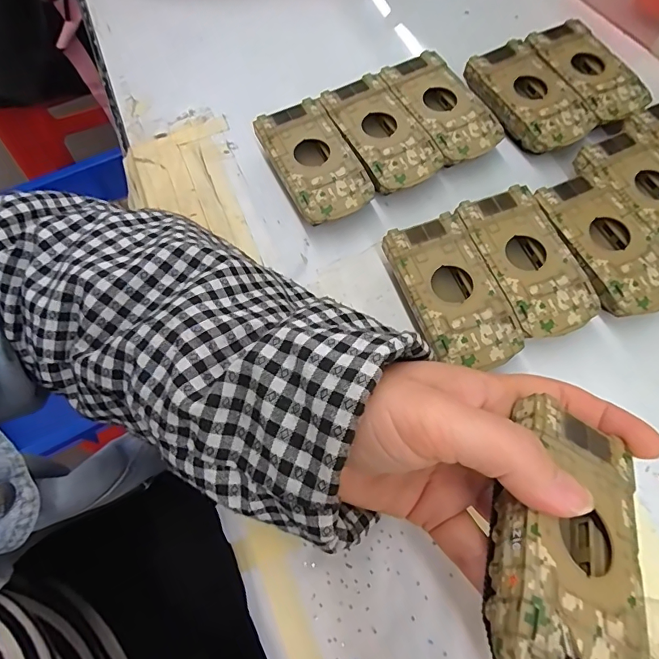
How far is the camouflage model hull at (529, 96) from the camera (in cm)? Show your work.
Edges: (489, 52), (568, 145)
Real span ≈ 8.9 cm
Span in pixels = √((568 − 489)² + (145 − 52)²) = 122 px
Focal length ≈ 440 px
Distance from the camera = focal length × real span ÷ span in pixels = 440 × 8.9 ÷ 122 = 32.1 cm
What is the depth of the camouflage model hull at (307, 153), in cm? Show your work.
Edges: (284, 108), (347, 215)
Real span ≈ 8.6 cm
Span in pixels = √((347 − 284)² + (215 − 108)²) = 124 px
Distance from the camera = focal length × real span ÷ span in pixels = 440 × 8.6 ÷ 124 = 30.5 cm
